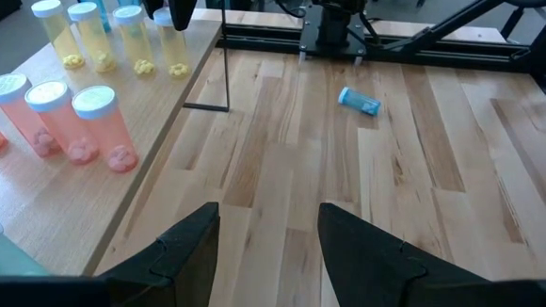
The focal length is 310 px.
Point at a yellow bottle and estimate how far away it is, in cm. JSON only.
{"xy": [85, 14], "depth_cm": 28.0}
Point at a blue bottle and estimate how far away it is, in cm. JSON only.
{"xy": [352, 99], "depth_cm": 48.9}
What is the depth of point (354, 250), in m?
0.08
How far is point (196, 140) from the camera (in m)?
0.46
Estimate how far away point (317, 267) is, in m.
0.33
